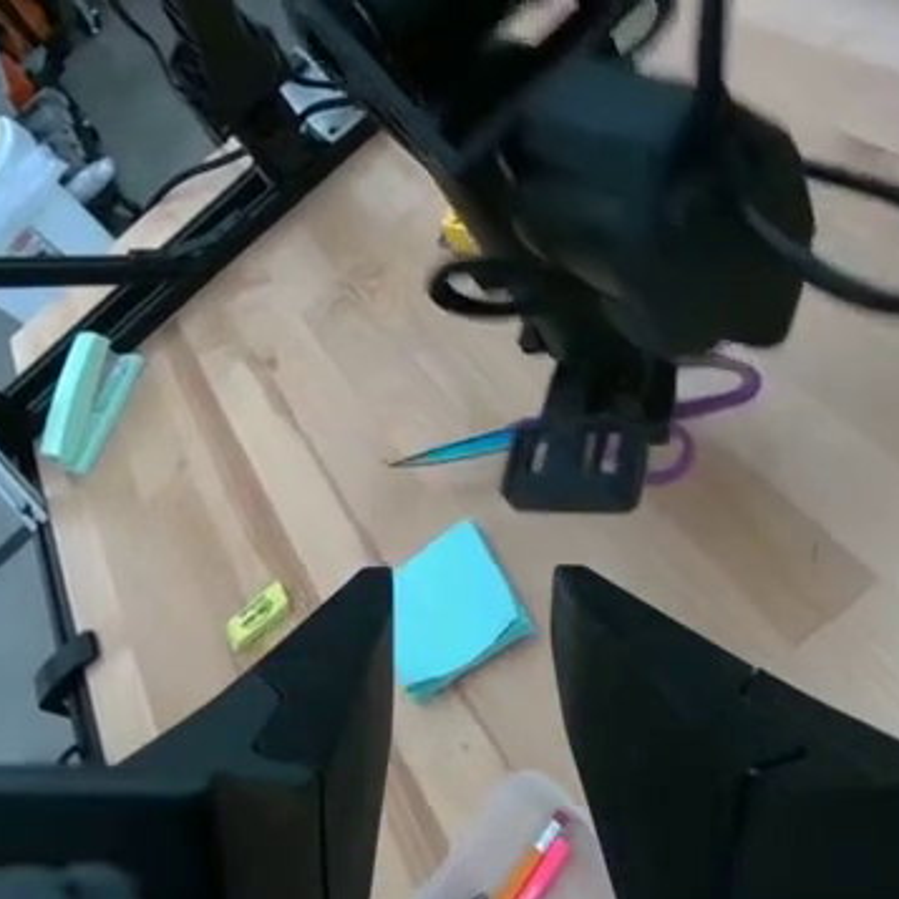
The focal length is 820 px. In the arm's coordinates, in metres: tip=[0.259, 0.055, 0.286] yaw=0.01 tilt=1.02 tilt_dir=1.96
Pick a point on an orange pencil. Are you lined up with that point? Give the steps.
Orange pencil: at (530, 859)
Where the gripper would land, going straight down: (800, 841)
Gap right in the picture ≈ -0.114 m
Gap up in the picture ≈ -0.002 m
Picture right, in the arm's axes = (cos(yaw), sin(yaw)) = (cos(0.01), sin(0.01)) = (1.000, 0.010)
Picture up, in the arm's axes = (-sin(yaw), cos(yaw)) = (-0.010, 1.000)
Move = gap right × picture right + gap up × picture up = -0.114 × (1.000, 0.010) + (-0.002) × (-0.010, 1.000) = (-0.114, -0.003) m
Goal = tip + move = (0.259, 0.055) + (-0.114, -0.003) = (0.145, 0.052) m
Distance to move = √((-0.114)² + (-0.003)²) = 0.114 m
Lined up (within 0.02 m)? 0.114 ≥ 0.02, so no
